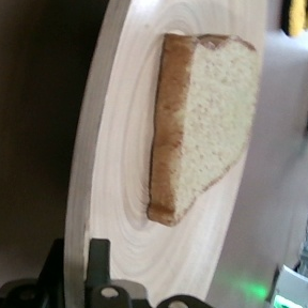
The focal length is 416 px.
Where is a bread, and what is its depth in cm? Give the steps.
Position in the image: (203, 123)
Edge pixels: (194, 202), (213, 34)
Apparent size = √((213 − 194)² + (202 − 34)²) = 169 px
Real size ≈ 10.6 cm
Depth = focal length × real size / apparent size = 416 × 10.6 / 169 = 26.1 cm
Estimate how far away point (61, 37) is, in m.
0.193
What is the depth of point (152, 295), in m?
0.264
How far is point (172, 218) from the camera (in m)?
0.244
